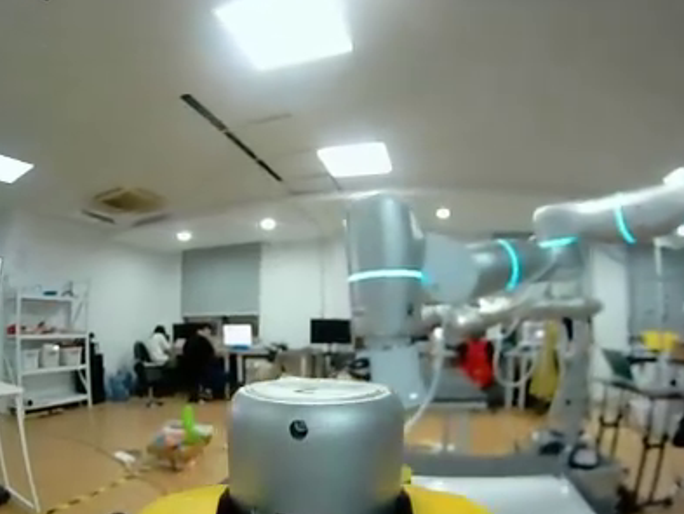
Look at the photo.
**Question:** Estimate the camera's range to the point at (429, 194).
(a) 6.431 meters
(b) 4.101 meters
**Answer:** b

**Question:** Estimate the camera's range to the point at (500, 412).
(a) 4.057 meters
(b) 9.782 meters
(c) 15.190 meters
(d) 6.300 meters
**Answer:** a

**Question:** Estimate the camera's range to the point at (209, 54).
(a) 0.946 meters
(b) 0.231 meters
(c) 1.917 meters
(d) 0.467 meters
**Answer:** c

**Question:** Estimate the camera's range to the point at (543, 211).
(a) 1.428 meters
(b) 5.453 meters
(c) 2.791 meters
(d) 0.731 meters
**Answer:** d

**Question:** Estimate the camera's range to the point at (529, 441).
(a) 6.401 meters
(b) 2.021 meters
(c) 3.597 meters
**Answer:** b

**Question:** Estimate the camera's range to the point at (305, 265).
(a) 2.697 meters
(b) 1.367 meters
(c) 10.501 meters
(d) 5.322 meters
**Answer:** d

